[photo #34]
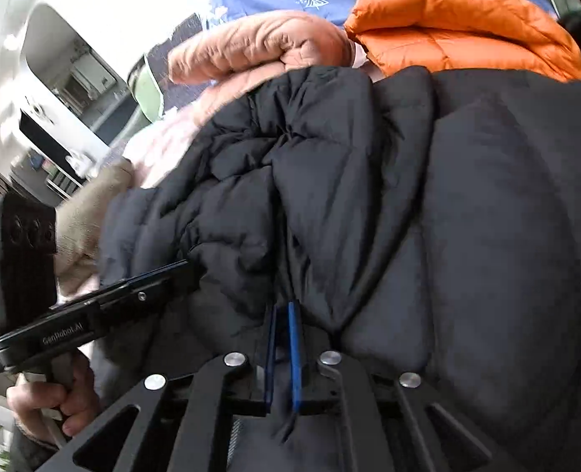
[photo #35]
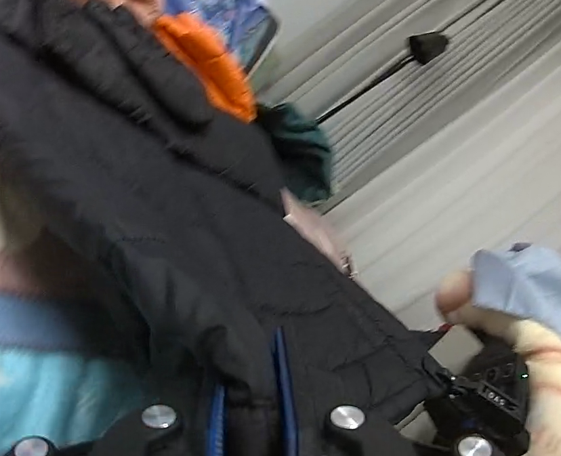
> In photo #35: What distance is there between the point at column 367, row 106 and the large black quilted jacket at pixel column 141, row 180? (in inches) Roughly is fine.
61 inches
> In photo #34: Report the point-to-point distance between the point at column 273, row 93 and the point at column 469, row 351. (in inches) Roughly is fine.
8 inches
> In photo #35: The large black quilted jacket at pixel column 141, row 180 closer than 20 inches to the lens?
yes
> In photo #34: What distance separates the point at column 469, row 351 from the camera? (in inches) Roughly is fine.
3 inches
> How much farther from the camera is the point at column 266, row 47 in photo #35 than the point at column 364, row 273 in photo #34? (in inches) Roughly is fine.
61 inches
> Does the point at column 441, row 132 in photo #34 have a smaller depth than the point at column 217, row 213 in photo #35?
yes
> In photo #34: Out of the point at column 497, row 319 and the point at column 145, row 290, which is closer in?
the point at column 497, row 319
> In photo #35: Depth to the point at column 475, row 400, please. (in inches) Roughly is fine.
16 inches
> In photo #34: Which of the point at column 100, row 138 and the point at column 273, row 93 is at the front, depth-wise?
the point at column 273, row 93
